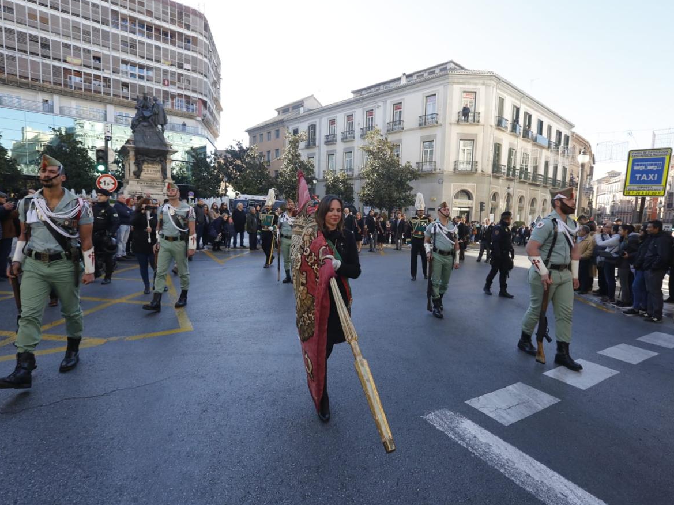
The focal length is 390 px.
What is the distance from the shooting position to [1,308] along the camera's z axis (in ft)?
19.8

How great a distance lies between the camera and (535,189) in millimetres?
39463

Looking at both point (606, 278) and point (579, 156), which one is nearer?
point (606, 278)

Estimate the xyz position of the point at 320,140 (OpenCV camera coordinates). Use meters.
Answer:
(-1.72, -11.97, 41.81)

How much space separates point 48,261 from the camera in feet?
12.2

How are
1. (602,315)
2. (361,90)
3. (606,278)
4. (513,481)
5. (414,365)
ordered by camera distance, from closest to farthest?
(513,481) → (414,365) → (602,315) → (606,278) → (361,90)

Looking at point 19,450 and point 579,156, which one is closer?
point 19,450

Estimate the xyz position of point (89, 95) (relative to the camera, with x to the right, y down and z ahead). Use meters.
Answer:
(-26.86, -17.08, 43.59)

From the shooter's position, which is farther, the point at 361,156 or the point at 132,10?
the point at 132,10

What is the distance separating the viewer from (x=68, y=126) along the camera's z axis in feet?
135

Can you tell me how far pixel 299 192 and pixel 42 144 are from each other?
45968 mm

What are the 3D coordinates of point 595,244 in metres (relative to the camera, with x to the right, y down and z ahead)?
(5.97, -0.19, 8.83)

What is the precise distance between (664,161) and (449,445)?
1011 cm

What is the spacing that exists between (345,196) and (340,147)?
6.38 meters

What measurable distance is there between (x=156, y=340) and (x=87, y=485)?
2635 millimetres

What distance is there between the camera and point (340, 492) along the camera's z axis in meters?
2.32

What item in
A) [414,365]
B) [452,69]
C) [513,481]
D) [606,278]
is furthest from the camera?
[452,69]

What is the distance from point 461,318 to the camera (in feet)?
21.0

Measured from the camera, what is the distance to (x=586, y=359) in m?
4.77

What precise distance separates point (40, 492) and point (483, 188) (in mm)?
34032

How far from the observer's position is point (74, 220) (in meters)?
3.90

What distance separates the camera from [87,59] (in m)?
44.1

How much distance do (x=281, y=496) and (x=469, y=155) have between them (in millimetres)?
33702
